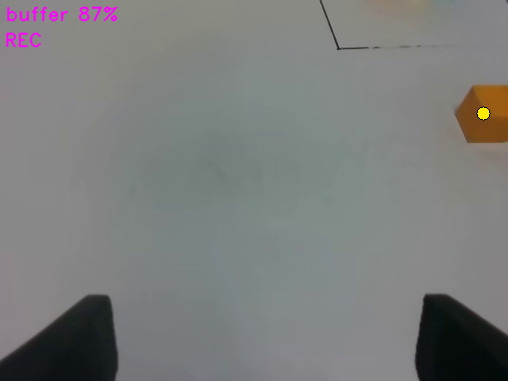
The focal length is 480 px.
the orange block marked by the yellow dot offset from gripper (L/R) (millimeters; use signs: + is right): 200
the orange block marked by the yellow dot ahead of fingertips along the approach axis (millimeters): 324
